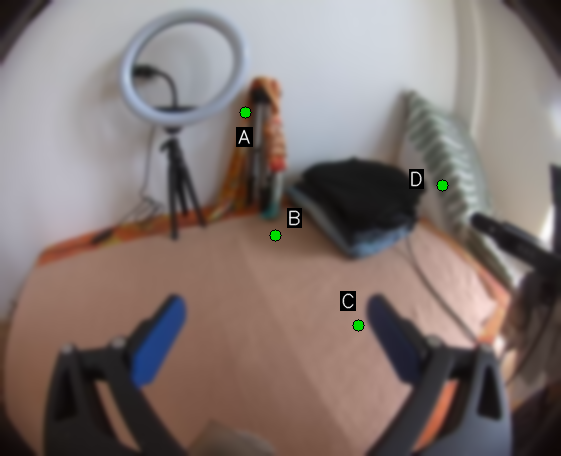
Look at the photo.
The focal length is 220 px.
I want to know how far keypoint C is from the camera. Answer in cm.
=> 26.8 cm
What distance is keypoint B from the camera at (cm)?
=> 43.1 cm
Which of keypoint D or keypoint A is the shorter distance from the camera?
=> keypoint A
